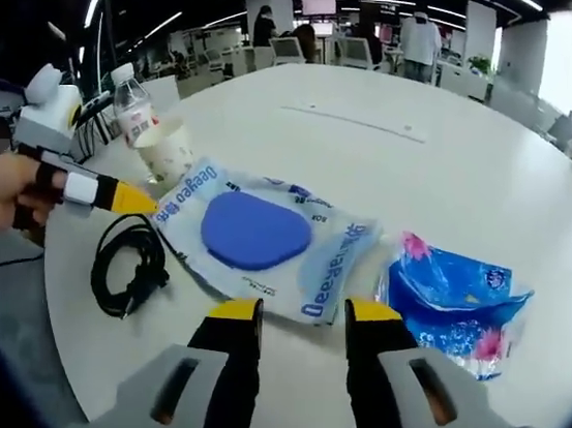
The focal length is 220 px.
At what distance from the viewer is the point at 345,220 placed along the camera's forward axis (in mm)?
182

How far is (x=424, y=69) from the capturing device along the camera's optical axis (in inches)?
65.47

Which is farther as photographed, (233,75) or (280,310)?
(233,75)

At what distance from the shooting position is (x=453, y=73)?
1.63 metres

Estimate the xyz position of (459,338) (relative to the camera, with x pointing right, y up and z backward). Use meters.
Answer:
(0.123, -0.094, -0.101)

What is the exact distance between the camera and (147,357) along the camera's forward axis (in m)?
0.12

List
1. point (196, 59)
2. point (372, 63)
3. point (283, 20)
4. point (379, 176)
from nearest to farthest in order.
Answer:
point (379, 176), point (372, 63), point (283, 20), point (196, 59)

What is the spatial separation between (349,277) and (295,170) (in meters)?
0.15

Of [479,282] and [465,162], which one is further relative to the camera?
[465,162]

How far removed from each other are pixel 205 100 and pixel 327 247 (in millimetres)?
600

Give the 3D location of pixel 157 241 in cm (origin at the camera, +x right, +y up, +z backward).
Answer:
(-12.8, -2.8, -18.9)

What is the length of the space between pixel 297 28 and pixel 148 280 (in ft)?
9.76

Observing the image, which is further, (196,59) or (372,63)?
(196,59)

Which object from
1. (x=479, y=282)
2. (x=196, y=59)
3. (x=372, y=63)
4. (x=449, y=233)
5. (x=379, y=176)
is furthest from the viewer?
(x=196, y=59)

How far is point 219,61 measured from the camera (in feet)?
11.87

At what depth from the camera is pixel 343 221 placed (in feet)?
0.60

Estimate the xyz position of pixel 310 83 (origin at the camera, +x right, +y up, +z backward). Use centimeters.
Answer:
(6.9, 39.5, -57.1)

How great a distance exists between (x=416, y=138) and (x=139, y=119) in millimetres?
415

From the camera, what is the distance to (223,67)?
12.041 feet

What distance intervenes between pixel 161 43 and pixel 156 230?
21.013 ft

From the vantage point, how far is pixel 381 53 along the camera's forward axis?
72.32 inches

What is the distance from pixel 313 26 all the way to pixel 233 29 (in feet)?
10.09

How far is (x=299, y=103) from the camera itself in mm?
432
